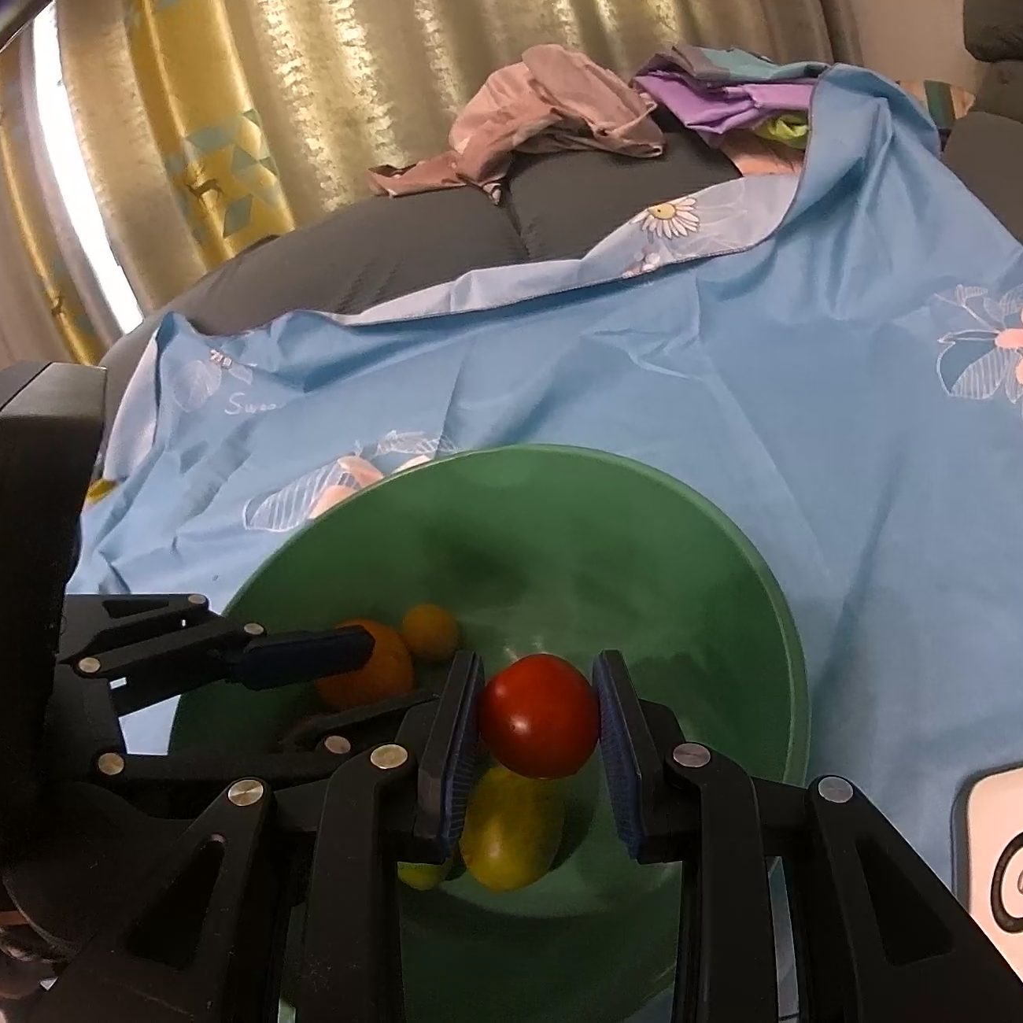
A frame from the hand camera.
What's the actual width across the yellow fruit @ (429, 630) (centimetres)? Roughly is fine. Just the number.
3
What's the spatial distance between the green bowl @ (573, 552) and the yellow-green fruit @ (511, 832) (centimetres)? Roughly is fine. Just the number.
11
